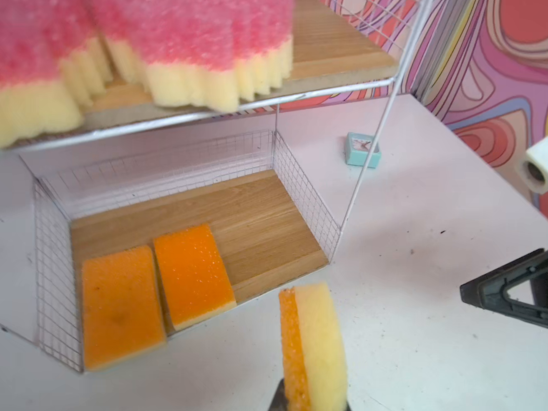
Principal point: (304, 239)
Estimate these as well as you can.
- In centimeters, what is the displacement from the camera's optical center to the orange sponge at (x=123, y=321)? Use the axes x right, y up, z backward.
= (-19.2, -8.1, -29.0)
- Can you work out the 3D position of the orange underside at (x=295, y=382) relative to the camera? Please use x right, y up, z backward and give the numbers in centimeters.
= (-0.4, -4.1, -8.5)
